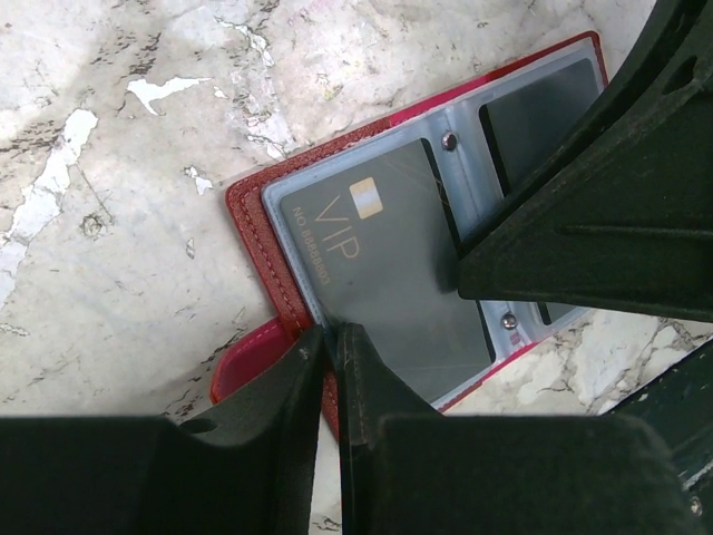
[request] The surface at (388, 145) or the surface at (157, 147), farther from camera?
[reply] the surface at (388, 145)
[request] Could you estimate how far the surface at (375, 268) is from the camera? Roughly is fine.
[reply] 0.15 m
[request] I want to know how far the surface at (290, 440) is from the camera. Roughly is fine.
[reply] 0.07 m
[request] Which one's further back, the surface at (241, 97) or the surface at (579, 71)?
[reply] the surface at (579, 71)
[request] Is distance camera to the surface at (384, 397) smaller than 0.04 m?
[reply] no
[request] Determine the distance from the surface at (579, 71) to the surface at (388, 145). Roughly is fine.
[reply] 0.09 m
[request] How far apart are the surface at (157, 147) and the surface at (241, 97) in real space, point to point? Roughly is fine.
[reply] 0.03 m
